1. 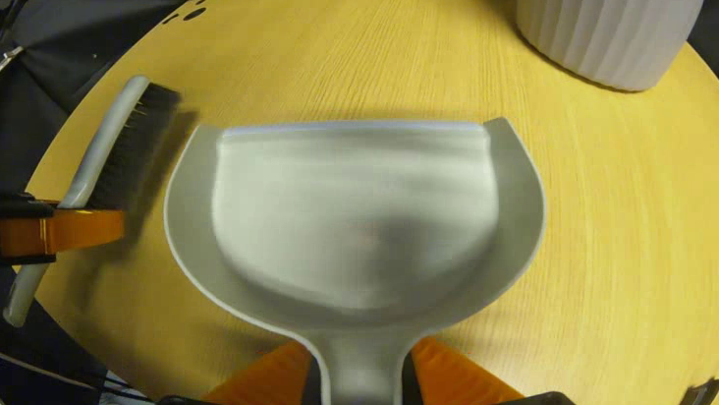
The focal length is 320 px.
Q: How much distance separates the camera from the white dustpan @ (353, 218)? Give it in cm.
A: 16.9 centimetres
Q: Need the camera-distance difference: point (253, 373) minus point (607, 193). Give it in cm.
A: -6.2 centimetres
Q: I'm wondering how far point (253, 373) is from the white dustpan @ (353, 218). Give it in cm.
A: 10.2 centimetres
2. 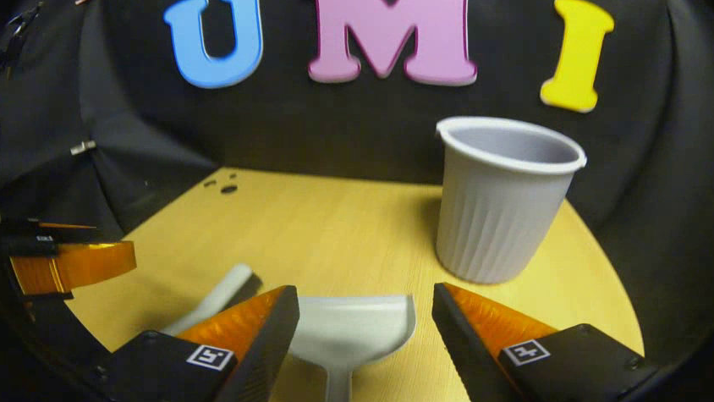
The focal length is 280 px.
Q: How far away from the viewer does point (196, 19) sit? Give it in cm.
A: 37.6 centimetres
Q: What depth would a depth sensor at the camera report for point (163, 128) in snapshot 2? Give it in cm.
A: 60.1 centimetres
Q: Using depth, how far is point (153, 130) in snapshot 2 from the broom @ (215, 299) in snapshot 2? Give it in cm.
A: 61.5 centimetres
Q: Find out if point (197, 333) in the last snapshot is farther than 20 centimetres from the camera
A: no
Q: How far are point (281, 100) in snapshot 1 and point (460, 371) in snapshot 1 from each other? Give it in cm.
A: 24.2 centimetres
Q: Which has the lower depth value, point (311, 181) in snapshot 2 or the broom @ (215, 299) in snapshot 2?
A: the broom @ (215, 299) in snapshot 2
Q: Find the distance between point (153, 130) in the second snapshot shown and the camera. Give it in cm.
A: 59.0 centimetres
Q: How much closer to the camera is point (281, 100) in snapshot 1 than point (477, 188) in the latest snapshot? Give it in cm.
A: 4.4 centimetres
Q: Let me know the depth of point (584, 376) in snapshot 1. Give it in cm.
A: 11.5 centimetres
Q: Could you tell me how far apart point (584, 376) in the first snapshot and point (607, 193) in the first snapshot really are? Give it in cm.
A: 13.1 centimetres
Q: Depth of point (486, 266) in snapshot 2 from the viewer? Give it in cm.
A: 34.0 centimetres
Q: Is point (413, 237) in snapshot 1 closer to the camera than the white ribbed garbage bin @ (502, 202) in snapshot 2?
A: yes
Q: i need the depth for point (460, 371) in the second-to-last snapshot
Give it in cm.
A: 9.7 centimetres
